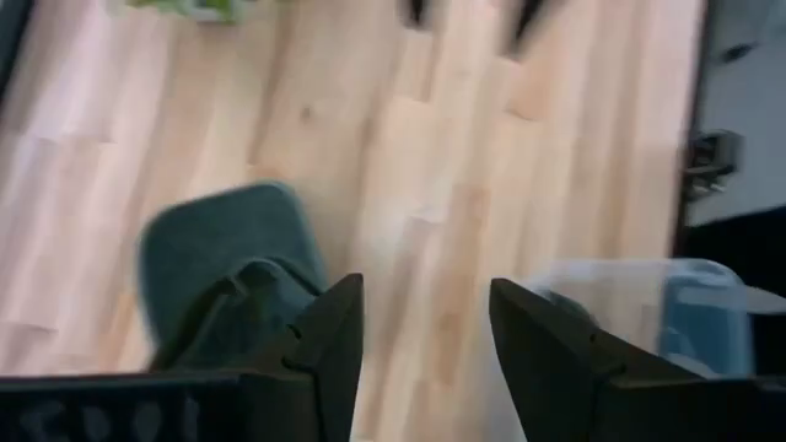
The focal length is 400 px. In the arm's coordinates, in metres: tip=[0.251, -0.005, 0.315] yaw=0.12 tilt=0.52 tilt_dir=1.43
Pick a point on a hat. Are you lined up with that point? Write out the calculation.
Hat: pixel (235, 263)
Where the gripper would land: (363, 288)
Gap right in the image ≈ -0.126 m
Gap up in the image ≈ 0.024 m
Image right, in the arm's axes = (cos(yaw), sin(yaw)) = (cos(0.12), sin(0.12)) = (0.993, 0.120)
Image up, in the arm's axes = (-sin(yaw), cos(yaw)) = (-0.120, 0.993)
Move = gap right × image right + gap up × image up = -0.126 × (0.993, 0.120) + 0.024 × (-0.120, 0.993) = (-0.128, 0.009) m
New position = tip + move = (0.251, -0.005) + (-0.128, 0.009) = (0.123, 0.004) m
Distance to move = √((-0.128)² + 0.009²) = 0.128 m
Lined up (within 0.02 m)? 0.128 ≥ 0.02, so no
